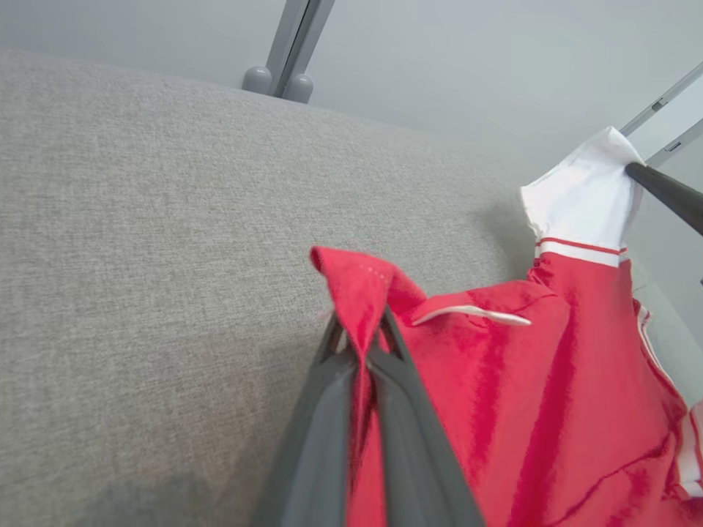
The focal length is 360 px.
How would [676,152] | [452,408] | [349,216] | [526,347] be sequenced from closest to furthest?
[452,408]
[526,347]
[349,216]
[676,152]

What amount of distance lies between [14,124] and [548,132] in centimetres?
103.0

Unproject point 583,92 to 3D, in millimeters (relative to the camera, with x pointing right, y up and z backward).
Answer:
(542, 401, -799)

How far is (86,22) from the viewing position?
395 mm

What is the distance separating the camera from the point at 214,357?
14.9cm

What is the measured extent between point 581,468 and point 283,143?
269mm

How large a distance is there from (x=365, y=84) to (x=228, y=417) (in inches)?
23.86

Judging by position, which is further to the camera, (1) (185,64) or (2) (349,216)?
(1) (185,64)

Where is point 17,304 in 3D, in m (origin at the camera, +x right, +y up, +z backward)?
(-0.116, -0.014, -0.127)

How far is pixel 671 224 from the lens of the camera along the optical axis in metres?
0.93

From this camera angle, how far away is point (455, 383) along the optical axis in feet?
0.58

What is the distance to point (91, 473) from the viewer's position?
11.3 centimetres

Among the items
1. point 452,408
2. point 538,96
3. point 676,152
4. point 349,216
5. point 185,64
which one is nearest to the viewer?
point 452,408

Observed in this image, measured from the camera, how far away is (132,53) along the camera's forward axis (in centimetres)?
44.1

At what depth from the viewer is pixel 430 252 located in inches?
10.32

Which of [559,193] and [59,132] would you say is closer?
[59,132]

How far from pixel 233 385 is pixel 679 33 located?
43.00 inches

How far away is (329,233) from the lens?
0.22 meters

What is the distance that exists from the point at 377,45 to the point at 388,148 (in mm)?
325

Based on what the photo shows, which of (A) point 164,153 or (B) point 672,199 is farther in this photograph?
(B) point 672,199

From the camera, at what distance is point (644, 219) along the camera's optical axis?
3.188ft

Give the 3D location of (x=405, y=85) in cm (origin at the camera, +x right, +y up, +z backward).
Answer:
(9.7, 32.5, -64.3)

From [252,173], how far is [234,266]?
0.07 meters
